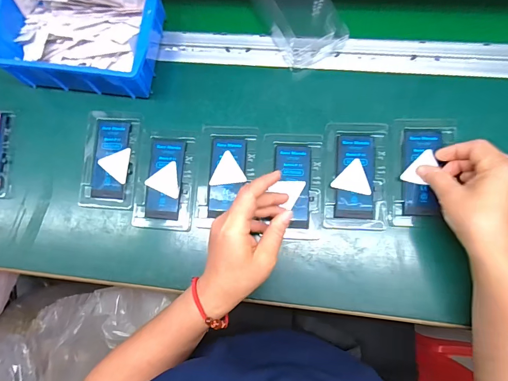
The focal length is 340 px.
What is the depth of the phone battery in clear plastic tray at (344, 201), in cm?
40.4
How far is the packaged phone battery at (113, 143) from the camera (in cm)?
43.4
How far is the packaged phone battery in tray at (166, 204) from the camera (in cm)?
42.7
